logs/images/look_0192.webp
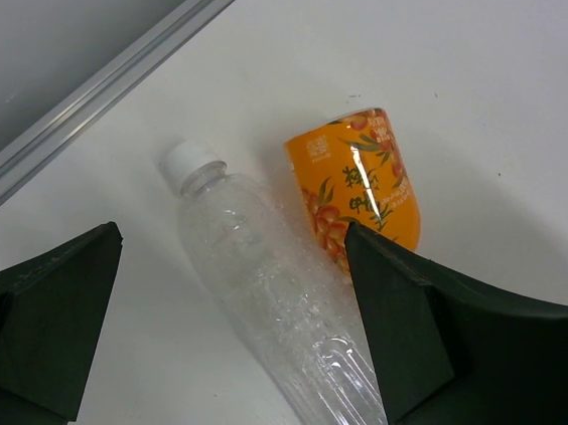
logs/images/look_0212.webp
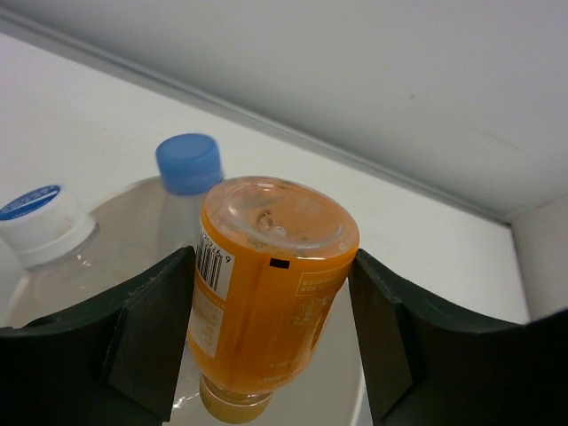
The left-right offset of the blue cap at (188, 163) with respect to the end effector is 4 cm to the left.
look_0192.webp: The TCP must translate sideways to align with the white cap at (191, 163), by 3 cm to the left.
